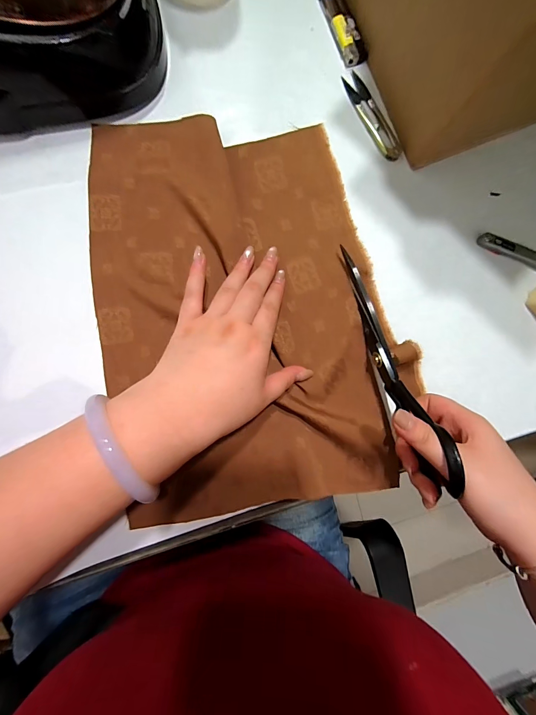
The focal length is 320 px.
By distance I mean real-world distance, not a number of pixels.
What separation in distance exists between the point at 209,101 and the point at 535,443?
4.960 feet

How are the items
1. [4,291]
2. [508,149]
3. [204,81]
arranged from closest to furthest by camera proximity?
[4,291], [204,81], [508,149]

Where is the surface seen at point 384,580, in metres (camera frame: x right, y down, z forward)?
(0.175, 0.334, 0.472)

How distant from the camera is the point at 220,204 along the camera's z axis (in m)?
0.296

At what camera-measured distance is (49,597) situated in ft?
1.229

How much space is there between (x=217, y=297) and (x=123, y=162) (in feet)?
0.539

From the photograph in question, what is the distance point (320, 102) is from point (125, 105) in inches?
7.72

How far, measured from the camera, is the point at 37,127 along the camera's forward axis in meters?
0.286

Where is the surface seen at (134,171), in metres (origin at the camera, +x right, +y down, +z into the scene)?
(-0.128, -0.179, 0.302)

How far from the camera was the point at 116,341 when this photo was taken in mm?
299

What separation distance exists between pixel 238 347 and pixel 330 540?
0.376 metres

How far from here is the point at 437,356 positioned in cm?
34.1

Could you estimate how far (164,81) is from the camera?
0.314 meters

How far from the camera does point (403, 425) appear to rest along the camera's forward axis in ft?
0.793

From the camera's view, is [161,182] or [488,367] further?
[488,367]

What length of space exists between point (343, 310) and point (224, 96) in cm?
24.8

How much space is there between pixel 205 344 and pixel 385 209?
24.2 centimetres

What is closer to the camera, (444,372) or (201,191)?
(201,191)

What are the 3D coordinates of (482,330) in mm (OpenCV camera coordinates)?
(230, -29, 338)

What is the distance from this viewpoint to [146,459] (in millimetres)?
204

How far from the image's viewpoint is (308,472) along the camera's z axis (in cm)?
30.7

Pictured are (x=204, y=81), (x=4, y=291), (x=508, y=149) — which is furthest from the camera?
(x=508, y=149)

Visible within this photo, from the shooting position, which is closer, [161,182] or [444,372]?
[161,182]
